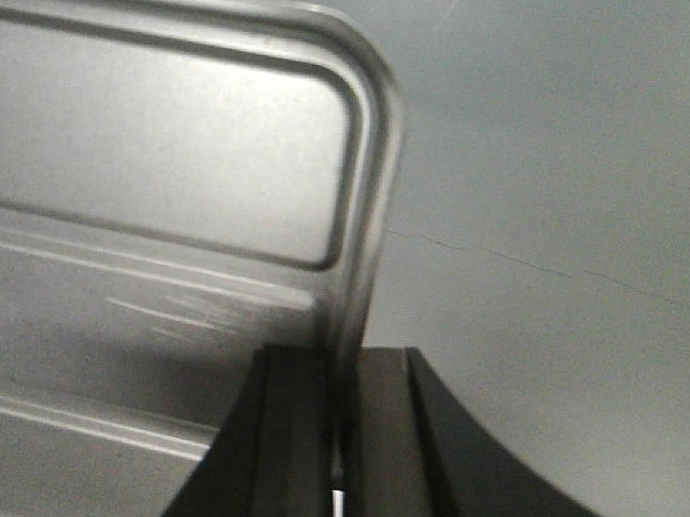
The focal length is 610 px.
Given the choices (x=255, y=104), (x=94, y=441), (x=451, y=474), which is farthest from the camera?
(x=94, y=441)

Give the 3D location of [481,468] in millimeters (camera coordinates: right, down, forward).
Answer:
(17, 26, 77)

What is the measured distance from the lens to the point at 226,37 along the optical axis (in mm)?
106

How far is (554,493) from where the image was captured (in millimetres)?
73

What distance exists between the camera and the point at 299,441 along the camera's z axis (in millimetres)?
87

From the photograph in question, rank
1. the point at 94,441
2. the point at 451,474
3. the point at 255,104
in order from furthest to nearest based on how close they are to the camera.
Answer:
1. the point at 94,441
2. the point at 255,104
3. the point at 451,474

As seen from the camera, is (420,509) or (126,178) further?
(126,178)

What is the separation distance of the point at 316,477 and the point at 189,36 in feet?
0.253

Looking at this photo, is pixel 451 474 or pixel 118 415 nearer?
pixel 451 474

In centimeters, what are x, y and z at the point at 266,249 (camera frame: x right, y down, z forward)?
(-1.6, -0.2, 11.9)

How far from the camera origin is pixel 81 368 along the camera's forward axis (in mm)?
131

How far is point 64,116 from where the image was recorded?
11.6cm

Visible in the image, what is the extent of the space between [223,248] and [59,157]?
1.44 inches

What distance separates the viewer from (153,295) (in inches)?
4.80

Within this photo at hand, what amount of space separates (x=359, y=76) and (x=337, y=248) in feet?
0.108

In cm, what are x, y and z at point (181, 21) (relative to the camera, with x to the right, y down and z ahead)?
(-2.9, -4.2, 10.5)

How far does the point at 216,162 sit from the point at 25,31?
43 millimetres

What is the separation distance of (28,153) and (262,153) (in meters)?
0.047

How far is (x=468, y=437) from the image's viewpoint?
0.278ft

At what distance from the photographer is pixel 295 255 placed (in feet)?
0.390

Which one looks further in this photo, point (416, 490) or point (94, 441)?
point (94, 441)

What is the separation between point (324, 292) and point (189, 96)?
46mm

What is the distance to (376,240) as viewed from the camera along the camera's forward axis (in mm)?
113
